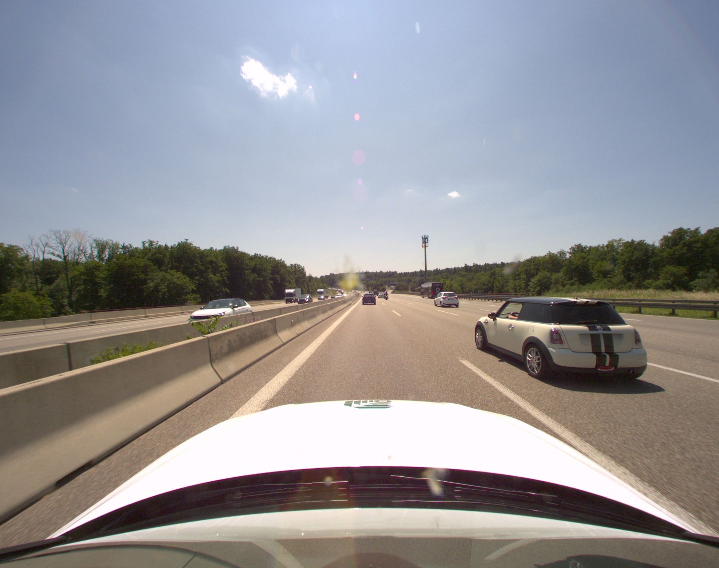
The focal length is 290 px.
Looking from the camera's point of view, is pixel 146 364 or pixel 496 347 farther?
pixel 496 347

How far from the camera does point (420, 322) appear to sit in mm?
13961

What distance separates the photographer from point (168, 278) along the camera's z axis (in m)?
74.0

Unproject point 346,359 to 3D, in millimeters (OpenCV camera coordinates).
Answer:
(-292, 1684, 6511)

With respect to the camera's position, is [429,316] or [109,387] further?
[429,316]

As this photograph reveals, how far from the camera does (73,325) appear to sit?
23.7m

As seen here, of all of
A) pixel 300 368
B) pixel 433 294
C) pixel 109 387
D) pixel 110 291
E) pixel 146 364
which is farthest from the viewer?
pixel 110 291

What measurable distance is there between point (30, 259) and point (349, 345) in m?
115

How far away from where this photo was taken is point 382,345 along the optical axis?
8.19m

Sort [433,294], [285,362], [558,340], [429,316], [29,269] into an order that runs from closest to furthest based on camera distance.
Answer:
1. [558,340]
2. [285,362]
3. [429,316]
4. [433,294]
5. [29,269]

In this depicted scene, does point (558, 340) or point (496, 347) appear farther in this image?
point (496, 347)

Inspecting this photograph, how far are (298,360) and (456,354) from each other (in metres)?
3.70

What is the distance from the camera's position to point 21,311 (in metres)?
49.6

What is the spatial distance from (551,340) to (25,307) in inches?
2995

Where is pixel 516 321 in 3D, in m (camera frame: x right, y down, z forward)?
(2.95, 0.69, 5.40)

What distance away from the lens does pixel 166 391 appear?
372cm

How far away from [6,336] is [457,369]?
27.4 meters

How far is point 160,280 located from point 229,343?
271 feet

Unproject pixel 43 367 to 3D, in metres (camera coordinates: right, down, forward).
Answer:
(-4.38, 1.15, 4.09)

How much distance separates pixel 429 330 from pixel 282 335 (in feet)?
18.2

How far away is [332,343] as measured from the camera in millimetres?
8703

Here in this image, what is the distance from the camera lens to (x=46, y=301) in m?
53.7

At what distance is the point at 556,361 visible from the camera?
4.44 m
